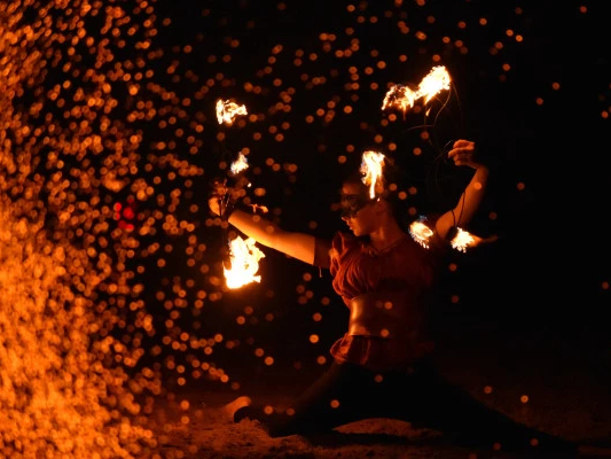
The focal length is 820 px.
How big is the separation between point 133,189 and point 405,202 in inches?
148

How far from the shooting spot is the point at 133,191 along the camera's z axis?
296 inches

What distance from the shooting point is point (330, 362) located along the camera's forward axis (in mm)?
6706

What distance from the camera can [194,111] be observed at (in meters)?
7.34

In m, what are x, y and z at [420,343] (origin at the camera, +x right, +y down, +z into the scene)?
(0.58, 0.58, 4.13)

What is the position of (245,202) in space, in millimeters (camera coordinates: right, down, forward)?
(-372, -168, 5088)

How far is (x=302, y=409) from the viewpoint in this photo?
4164 mm

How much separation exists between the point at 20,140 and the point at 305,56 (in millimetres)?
2840

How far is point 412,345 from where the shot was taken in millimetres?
4095

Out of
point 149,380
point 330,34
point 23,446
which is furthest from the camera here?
point 330,34

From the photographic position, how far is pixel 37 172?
7.37 metres

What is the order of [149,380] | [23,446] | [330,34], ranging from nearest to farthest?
[23,446] < [149,380] < [330,34]

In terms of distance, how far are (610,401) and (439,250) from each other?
73.4 inches

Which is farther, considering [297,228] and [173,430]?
[297,228]

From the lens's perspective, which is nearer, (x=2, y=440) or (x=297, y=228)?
(x=2, y=440)

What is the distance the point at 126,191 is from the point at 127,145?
1.39ft

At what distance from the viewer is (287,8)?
743cm

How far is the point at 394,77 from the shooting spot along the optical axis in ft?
24.7

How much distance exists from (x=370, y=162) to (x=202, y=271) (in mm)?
4247

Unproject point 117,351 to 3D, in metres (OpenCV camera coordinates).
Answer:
(-1.68, 1.09, 7.29)

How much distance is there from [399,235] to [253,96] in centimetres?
376

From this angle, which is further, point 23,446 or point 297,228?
point 297,228

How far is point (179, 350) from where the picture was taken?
24.1 ft
